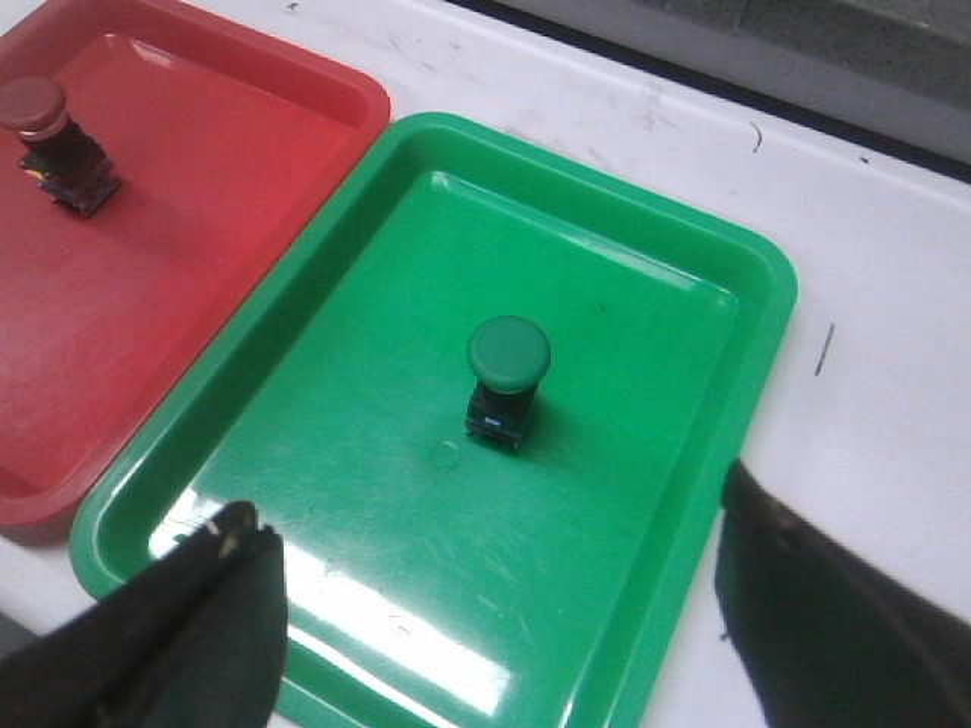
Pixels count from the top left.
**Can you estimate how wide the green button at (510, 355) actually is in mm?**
36

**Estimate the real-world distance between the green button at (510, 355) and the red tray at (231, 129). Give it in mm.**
279

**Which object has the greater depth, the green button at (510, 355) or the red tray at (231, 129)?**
red tray

